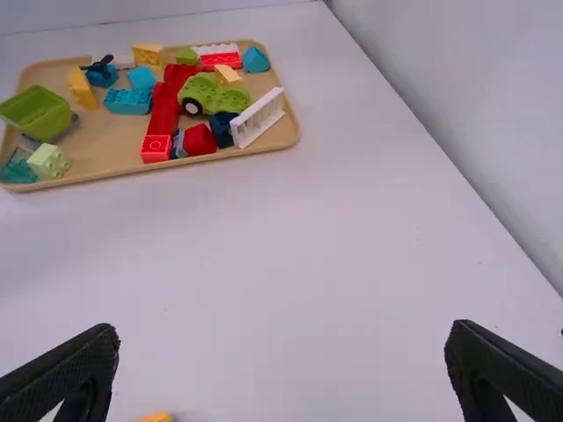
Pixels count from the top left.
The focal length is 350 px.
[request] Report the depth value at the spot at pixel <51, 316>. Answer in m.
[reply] 0.323 m
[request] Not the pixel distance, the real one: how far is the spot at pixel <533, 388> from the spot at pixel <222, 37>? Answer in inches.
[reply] 26.7 in
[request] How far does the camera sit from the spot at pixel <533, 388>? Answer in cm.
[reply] 6.4 cm
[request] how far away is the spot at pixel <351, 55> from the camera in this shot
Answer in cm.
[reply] 60.7 cm
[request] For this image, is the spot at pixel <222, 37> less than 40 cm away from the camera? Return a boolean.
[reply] false
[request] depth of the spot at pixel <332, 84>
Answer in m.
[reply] 0.553 m
